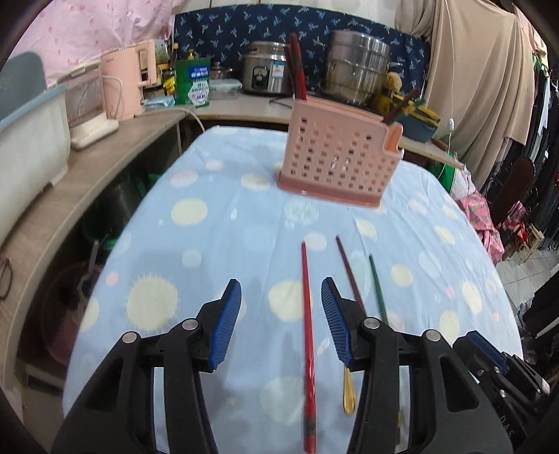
- What is the depth value of the spot at pixel (292, 351) in millimetres?
= 174
- Judging by depth only, is the spot at pixel (341, 247) nearer to the viewer than the spot at pixel (289, 115)? True or false?
= True.
- So how far away from us is the spot at pixel (328, 380) in this picture in millimetres?
= 155
- Is the spot at pixel (208, 140) located more distant from the camera compared to the spot at pixel (437, 323)? True or false?
= True.
- what depth is the spot at pixel (124, 156) at
Measure in millimetres.
= 303
- How far would I have to move to get from the spot at pixel (124, 156) to the spot at pixel (328, 380) in a straight line in millimetres?
= 451
- Based on this photo, what's the distance between the spot at pixel (437, 323) and the spot at pixel (289, 115) in millimetres?
= 653
